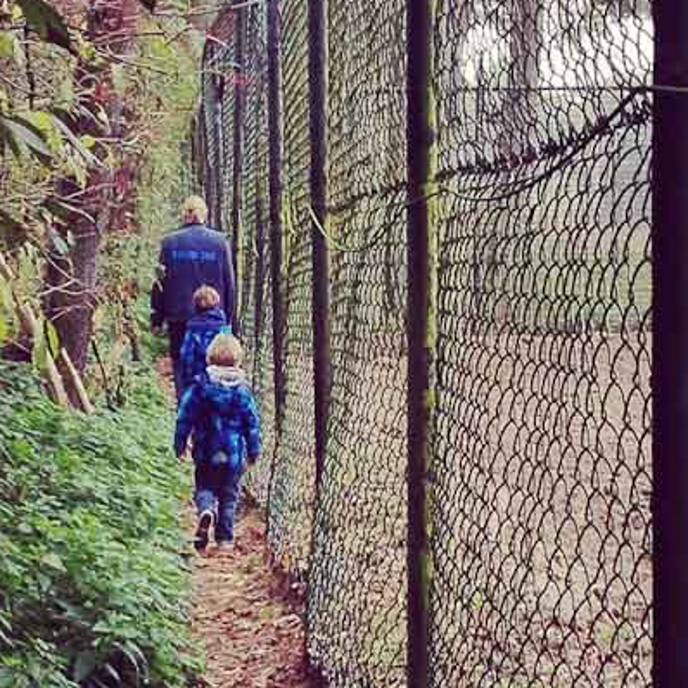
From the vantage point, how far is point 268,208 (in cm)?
1059

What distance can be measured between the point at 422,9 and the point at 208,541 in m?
5.77

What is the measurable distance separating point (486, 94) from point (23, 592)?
3352 millimetres

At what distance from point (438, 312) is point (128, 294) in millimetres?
10963

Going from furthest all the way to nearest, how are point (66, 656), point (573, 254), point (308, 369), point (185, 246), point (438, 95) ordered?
point (185, 246), point (308, 369), point (66, 656), point (438, 95), point (573, 254)

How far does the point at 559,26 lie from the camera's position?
10.7ft

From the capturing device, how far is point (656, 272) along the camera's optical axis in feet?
7.51

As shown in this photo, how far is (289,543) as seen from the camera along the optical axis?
28.1 ft

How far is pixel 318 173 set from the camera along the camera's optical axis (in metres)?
7.18

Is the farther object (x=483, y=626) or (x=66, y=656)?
(x=66, y=656)

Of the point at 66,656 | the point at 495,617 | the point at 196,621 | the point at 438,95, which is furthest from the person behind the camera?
the point at 196,621

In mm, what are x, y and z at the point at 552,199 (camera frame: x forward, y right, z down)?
(3675, 477, -329)

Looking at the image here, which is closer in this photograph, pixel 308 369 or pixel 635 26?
pixel 635 26

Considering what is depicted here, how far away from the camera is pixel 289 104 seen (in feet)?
31.9

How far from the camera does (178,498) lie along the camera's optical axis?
10.9m

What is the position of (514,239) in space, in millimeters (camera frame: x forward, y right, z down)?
(3712, 394, -241)

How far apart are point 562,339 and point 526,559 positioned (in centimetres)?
50

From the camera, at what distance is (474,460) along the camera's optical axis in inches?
163

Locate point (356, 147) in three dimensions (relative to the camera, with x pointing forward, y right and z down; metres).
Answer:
(6.41, 0.05, -0.78)

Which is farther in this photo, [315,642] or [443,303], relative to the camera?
[315,642]

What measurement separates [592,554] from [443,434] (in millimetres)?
5069

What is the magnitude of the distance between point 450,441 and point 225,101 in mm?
14613

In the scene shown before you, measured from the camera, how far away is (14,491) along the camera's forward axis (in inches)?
318
